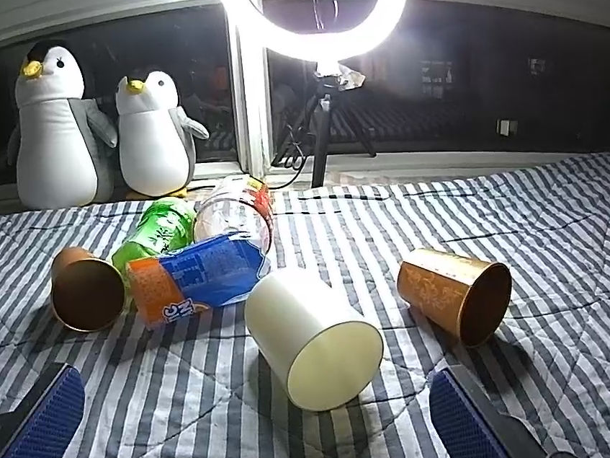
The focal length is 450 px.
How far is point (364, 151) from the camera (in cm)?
80.0
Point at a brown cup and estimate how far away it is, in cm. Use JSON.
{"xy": [462, 293], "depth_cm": 31.0}
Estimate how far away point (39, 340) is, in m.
0.388
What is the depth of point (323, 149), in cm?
66.2
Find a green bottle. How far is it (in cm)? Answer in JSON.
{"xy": [163, 231], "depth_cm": 45.9}
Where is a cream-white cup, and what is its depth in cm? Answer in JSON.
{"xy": [318, 345], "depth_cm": 27.1}
